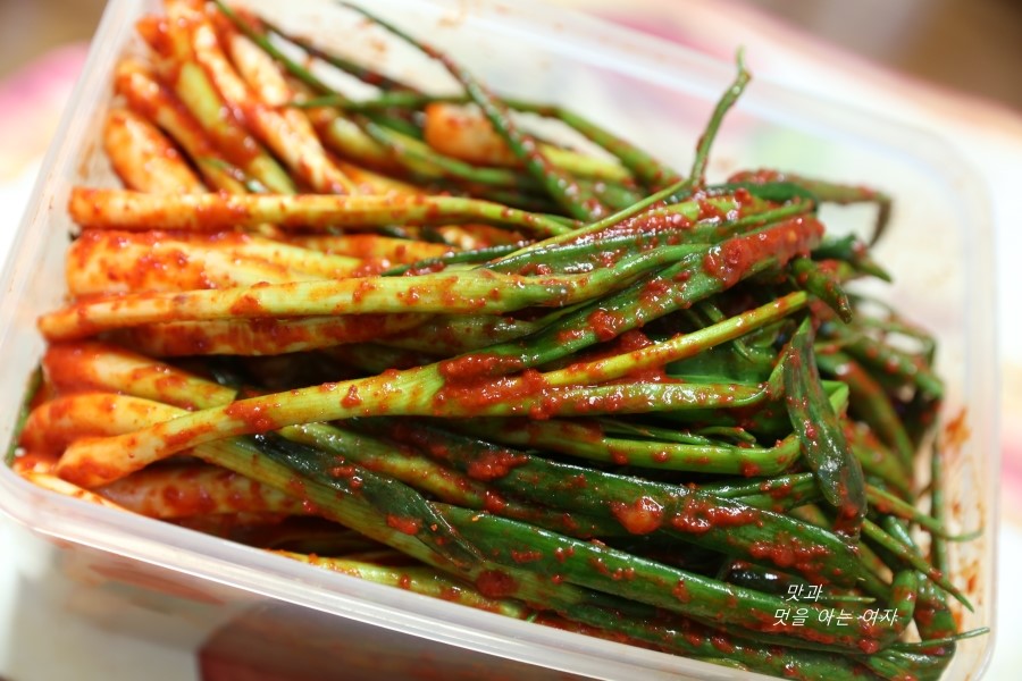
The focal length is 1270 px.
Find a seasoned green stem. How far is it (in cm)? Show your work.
Location: (823, 434)
Edge pixels: (792, 341), (855, 536)
Span in the image = √((855 − 792)² + (536 − 341)²) = 205 px
Real span ≈ 4.2 cm
Distance = focal length × real span / span in the image = 1270 × 4.2 / 205 = 26.0 cm
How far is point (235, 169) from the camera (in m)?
0.30
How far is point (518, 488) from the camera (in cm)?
26.0
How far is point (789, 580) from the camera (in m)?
0.27
